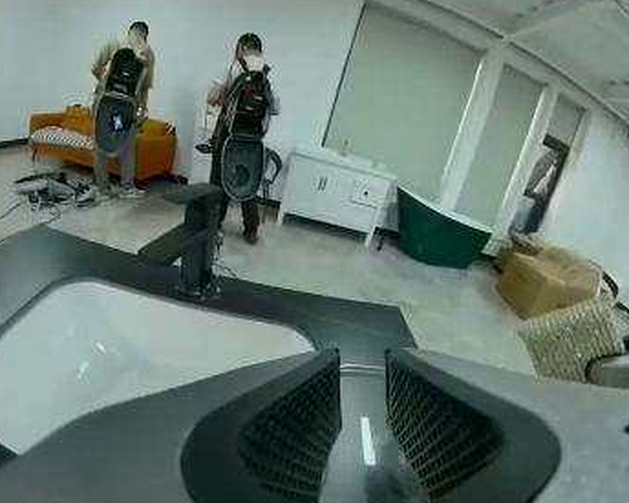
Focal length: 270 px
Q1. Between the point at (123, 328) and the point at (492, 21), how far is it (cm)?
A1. 382

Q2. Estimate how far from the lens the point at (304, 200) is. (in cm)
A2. 272

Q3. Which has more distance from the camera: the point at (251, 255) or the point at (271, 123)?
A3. point at (271, 123)

